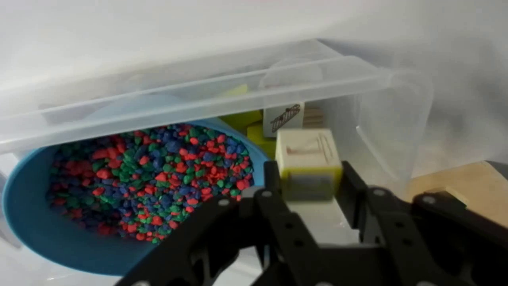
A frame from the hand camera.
(1) Does the pale cube have a width larger than 6.4 cm? Yes or no?
Solution: No.
(2) The bowl or the pale cube, farther from camera?
Solution: The bowl is more distant.
(3) How far off is the bowl near (33, 211) from the pale cube near (305, 148)?
Solution: Around 18.0 cm.
